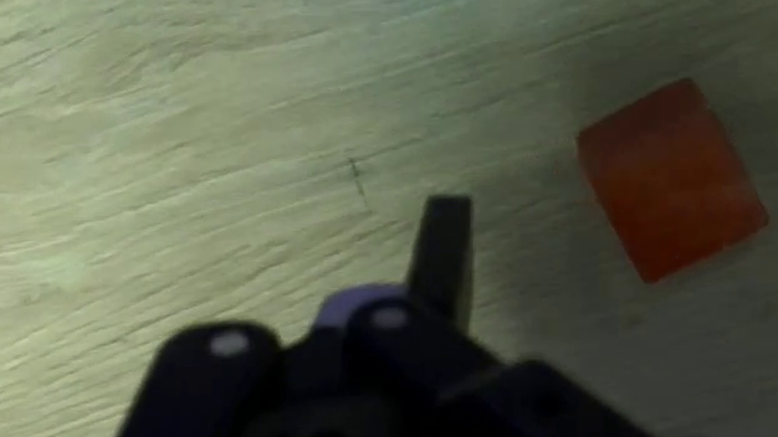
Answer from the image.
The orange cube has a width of 37 millimetres.
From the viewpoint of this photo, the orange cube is 237 millimetres away.
